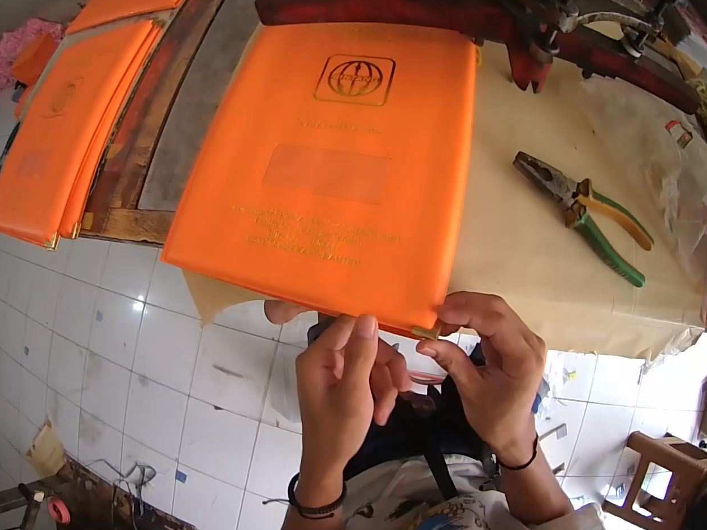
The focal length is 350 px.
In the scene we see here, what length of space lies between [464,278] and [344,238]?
0.107 m

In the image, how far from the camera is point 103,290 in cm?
119.0

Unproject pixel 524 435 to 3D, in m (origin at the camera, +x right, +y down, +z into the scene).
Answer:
(0.143, 0.134, 0.232)

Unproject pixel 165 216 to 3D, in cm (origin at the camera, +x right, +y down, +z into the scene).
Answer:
(-18.8, -5.1, 31.1)

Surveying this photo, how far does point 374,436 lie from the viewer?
486 millimetres

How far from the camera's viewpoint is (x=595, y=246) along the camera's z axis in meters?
0.261

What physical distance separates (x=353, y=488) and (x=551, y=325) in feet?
1.100

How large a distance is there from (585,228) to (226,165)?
32.6 cm

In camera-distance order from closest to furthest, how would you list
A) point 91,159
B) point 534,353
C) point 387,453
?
point 534,353
point 91,159
point 387,453

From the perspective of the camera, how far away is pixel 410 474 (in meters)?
0.400

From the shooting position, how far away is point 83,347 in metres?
1.157

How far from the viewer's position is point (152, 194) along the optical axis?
312 mm

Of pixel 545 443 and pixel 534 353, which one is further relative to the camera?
pixel 545 443

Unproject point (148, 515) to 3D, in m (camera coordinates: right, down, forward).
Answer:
(-0.808, 1.030, 0.957)

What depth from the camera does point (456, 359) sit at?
22.5cm

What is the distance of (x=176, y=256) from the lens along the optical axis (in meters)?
0.277

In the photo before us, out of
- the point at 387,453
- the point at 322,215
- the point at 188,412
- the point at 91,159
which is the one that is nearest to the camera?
the point at 322,215

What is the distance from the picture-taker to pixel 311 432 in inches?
8.97

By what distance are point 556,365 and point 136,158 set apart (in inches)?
49.76

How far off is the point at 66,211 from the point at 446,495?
56.3 cm

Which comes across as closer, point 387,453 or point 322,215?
point 322,215

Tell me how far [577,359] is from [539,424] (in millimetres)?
267
